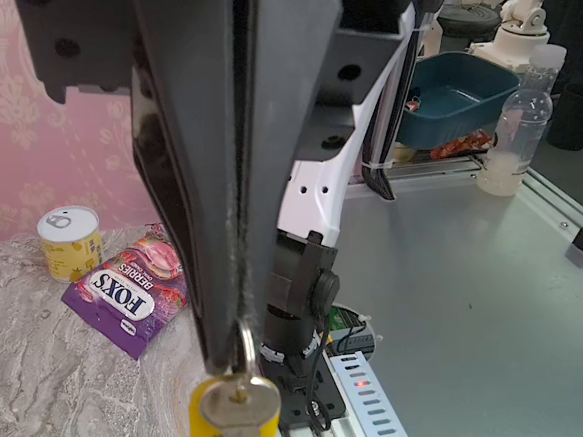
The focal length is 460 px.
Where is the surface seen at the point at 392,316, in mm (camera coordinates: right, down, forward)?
(117, 113, 575)

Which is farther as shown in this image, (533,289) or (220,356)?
(533,289)

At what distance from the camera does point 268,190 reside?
3.99 inches

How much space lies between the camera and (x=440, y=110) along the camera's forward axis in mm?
958

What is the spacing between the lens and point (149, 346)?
1.607 feet

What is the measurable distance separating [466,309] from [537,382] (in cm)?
10.8

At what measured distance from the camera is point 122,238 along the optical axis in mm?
631

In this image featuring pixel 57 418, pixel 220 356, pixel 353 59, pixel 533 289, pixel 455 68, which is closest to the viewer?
pixel 220 356

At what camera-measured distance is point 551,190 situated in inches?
33.39

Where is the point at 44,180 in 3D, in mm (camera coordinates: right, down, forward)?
(-368, -53, 647)

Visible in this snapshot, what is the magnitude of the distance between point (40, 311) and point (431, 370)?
0.452 meters

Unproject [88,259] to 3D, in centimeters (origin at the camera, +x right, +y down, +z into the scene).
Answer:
(-25.5, 4.8, 54.3)

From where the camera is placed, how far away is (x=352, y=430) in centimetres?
44.3

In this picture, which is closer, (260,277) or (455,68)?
(260,277)

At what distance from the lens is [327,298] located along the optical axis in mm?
411

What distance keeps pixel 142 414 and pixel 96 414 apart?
45 mm

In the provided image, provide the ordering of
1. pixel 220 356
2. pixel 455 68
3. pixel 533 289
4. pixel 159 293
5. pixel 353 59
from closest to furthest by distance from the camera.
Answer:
pixel 220 356
pixel 353 59
pixel 159 293
pixel 533 289
pixel 455 68

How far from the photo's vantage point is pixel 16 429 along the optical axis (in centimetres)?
38.7

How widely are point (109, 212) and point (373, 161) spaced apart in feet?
1.411

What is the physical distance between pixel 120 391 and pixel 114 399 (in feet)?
0.035

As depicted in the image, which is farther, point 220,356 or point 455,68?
point 455,68

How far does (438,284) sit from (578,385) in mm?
175

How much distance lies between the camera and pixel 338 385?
1.585 ft
